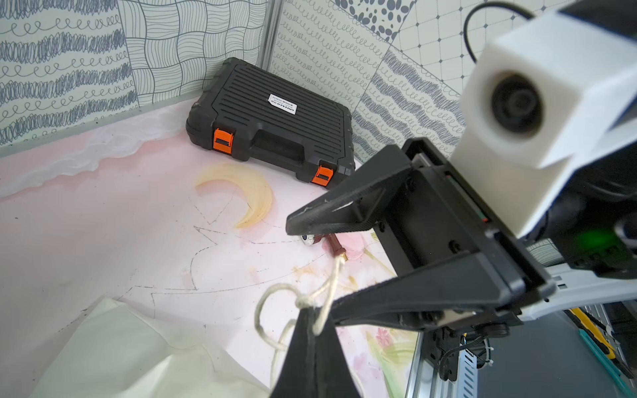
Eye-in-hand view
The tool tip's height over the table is 29.4 centimeters.
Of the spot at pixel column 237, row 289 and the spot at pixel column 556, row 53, the spot at pixel column 556, row 53 is higher.
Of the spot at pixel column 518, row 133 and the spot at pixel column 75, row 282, the spot at pixel column 75, row 282 is lower.
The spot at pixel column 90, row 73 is 7.6 centimeters above the table.
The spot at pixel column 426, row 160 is 32.5 centimeters above the table.
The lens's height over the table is 39.3 centimeters.
